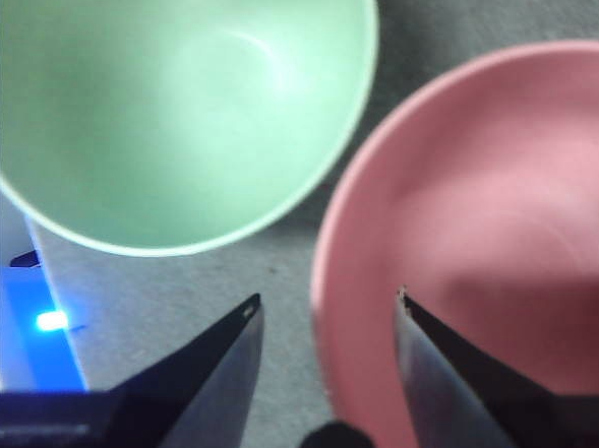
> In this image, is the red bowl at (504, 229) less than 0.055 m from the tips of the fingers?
no
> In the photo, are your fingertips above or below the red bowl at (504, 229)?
below
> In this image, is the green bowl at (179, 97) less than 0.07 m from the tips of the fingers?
no
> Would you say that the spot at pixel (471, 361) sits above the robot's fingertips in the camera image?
no
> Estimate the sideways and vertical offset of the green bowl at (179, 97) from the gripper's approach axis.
0.073 m to the left and 0.046 m up
